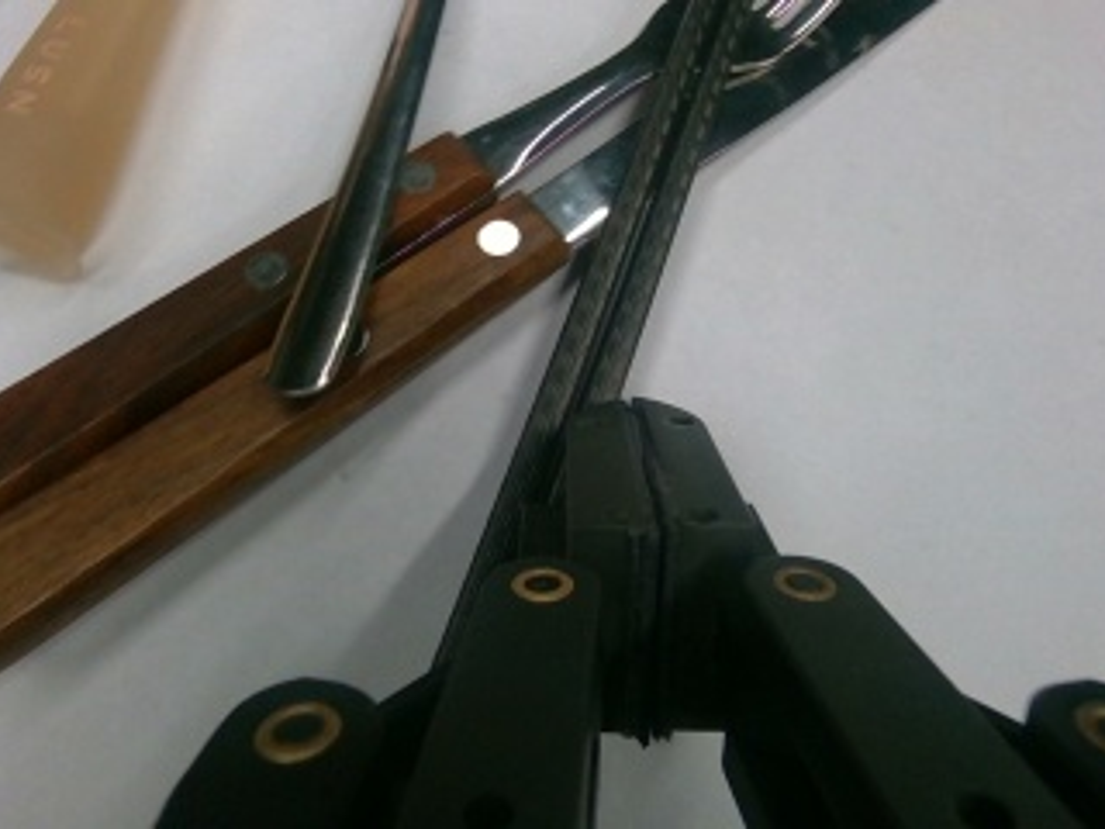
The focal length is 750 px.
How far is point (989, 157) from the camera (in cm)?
14.0
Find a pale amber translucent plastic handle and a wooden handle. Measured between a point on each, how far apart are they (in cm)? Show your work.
Pale amber translucent plastic handle: at (18, 208), depth: about 10.4 cm
Wooden handle: at (8, 585), depth: about 8.8 cm
Offset across the image: about 5.0 cm
Depth offset = 10.4 - 8.8 = 1.6 cm
Total distance = sqrt(offset across the image^2 + depth offset^2) = sqrt(5.0^2 + 1.6^2) = 5.2 cm
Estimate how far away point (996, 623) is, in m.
0.11
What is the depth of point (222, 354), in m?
0.10
